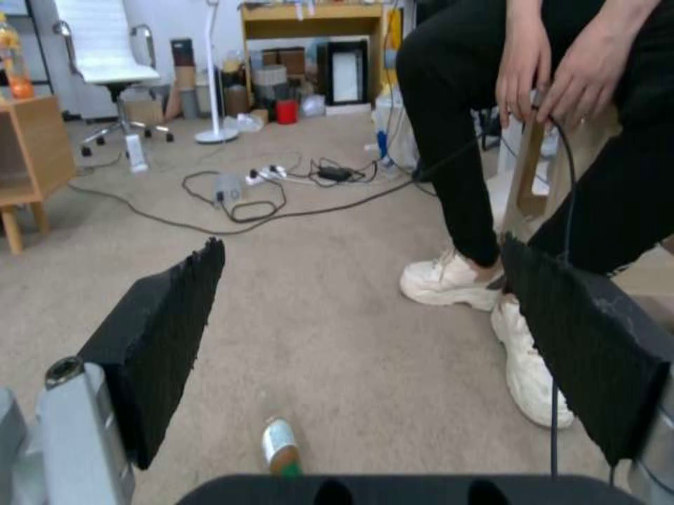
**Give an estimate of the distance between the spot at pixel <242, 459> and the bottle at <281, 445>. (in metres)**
about 0.096 m

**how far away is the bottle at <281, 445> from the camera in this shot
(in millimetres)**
about 529 mm

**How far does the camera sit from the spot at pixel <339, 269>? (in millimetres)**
about 1052 mm

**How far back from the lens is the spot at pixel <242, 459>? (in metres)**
about 0.576 m

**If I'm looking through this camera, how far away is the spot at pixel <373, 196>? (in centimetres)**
about 155.2 cm

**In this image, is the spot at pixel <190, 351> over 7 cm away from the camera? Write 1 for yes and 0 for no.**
1

